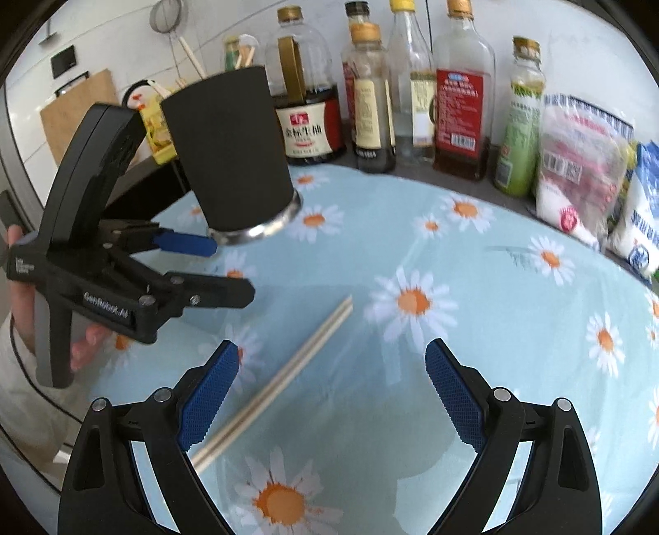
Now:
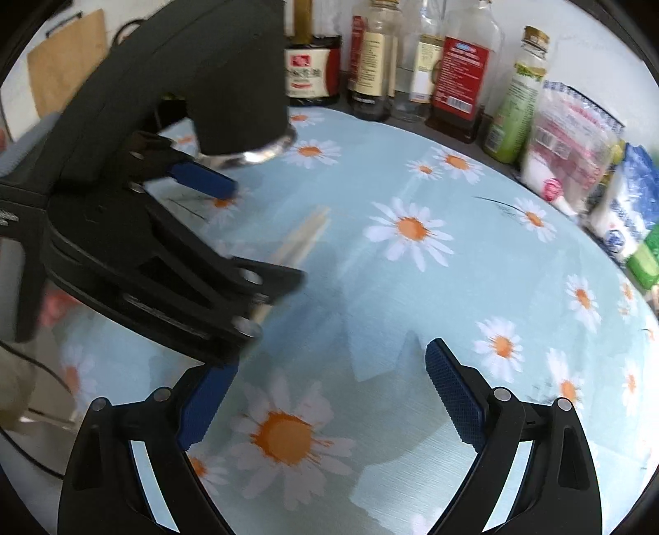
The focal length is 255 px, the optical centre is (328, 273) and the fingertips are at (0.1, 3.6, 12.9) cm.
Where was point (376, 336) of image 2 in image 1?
[368, 419]
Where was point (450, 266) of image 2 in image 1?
[454, 339]
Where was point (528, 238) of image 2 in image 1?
[544, 285]
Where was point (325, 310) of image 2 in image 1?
[322, 394]
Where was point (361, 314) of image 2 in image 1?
[355, 400]
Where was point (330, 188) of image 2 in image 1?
[332, 264]
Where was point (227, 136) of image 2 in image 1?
[231, 210]
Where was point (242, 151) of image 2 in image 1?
[250, 226]
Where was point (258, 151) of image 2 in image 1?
[267, 224]
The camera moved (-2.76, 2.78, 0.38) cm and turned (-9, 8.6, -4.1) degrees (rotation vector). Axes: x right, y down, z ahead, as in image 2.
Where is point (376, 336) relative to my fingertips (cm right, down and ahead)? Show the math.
In image 1: (368, 419)
Lens distortion: large, but it has little effect on this depth
Without the rotation = (368, 419) rotated by (9, -8.6, 4.1) degrees = (320, 370)
Disparity in x = 320 - 376 = -56 px
Pixels from centre = 320 - 328 = -8 px
Depth = (focal length * move right - pixels from centre * move ahead) / disparity = (255 * (-2.76) - (-8) * 0.38) / (-56) = (-703.8 - (-3.04)) / (-56) = -700.76 / (-56) = 12.5 cm
Right of the camera = (x - centre x) * depth / focal length = (376 - 328) * 12.5 / 255 = 2.4 cm
Down from the camera = (y - centre y) * depth / focal length = (336 - 273) * 12.5 / 255 = 3.1 cm
Offset = (right, down, depth) - fingertips = (2.4, 3.1, 12.5) - (0.1, 3.6, 12.9) = (2.3, -0.5, -0.4) cm
Between the fingers? maybe
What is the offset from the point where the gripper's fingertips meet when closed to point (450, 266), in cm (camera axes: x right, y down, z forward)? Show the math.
In image 1: (454, 339)
Lens distortion: large, but it has little effect on this depth
Without the rotation = (454, 339) rotated by (9, -8.6, 4.1) degrees = (403, 302)
Disparity in x = 403 - 450 = -47 px
Pixels from centre = 403 - 328 = 75 px
Depth = (focal length * move right - pixels from centre * move ahead) / disparity = (255 * (-2.76) - 75 * 0.38) / (-47) = (-703.8 - 28.5) / (-47) = -732.3 / (-47) = 15.6 cm
Right of the camera ~ 8.1 cm
Down from the camera ~ -0.5 cm
Offset = (right, down, depth) - fingertips = (8.1, -0.5, 15.6) - (0.1, 3.6, 12.9) = (8.0, -4.1, 2.7) cm
Between the fingers? no
